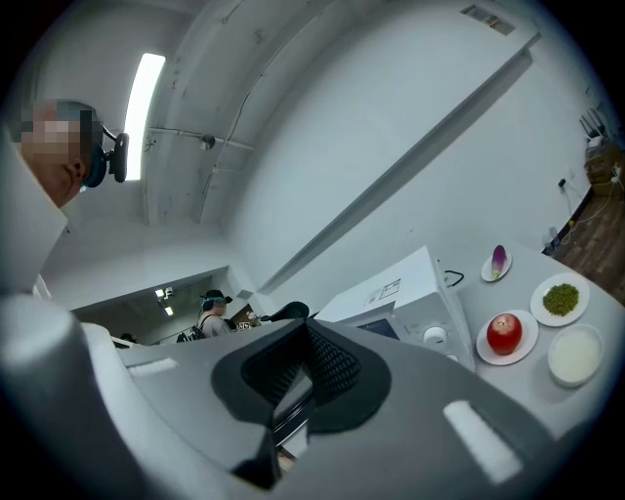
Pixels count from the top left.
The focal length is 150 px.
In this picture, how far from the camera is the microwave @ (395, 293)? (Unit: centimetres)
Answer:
26.3
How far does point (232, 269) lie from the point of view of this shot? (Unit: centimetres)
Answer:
235.9
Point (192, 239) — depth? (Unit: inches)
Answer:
84.1
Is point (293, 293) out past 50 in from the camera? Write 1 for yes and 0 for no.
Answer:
1
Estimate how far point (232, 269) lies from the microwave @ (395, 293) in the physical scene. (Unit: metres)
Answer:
2.601
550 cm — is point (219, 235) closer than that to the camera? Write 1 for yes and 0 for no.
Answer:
1
